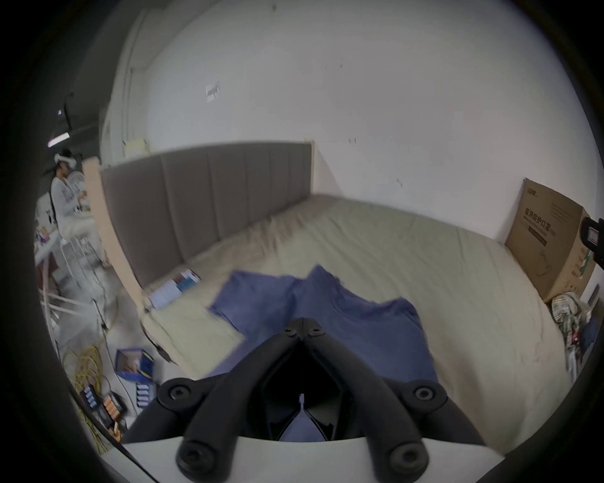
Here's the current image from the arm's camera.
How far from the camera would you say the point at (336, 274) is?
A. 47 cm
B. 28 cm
A
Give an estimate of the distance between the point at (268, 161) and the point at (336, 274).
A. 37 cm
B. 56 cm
B
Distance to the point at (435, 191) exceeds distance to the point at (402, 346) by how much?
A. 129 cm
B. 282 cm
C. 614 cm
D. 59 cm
D
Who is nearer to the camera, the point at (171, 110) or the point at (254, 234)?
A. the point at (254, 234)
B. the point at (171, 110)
A
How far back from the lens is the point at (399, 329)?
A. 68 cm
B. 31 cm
B
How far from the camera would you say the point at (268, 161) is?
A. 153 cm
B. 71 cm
B
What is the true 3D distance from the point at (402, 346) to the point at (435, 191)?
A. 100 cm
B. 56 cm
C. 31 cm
A
